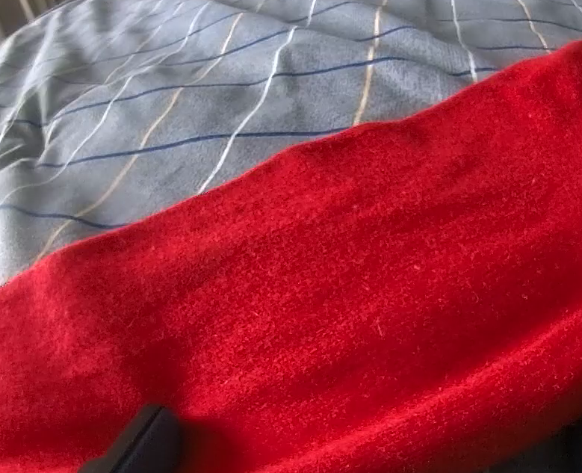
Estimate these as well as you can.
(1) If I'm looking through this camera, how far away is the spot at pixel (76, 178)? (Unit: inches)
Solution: 7.6 inches
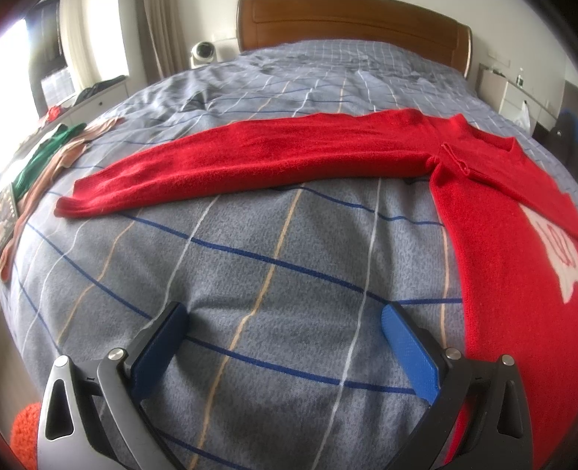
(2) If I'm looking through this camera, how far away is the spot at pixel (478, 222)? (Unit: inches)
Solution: 4.6 inches
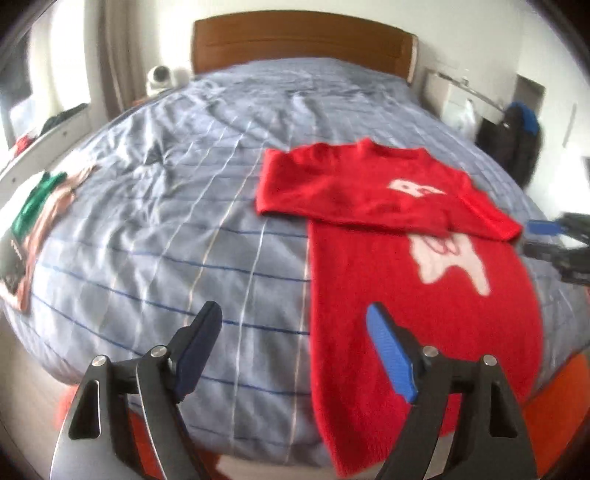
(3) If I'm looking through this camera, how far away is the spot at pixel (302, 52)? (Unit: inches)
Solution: 48.5 inches
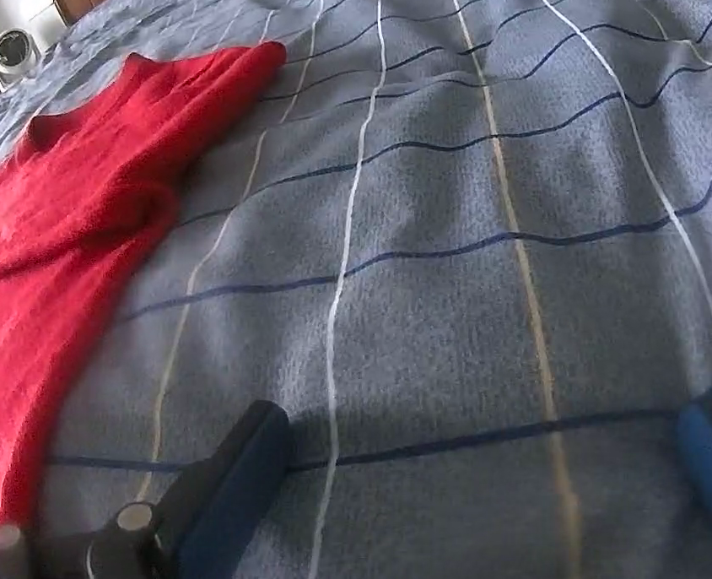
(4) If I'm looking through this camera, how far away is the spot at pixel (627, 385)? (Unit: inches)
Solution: 3.5 inches
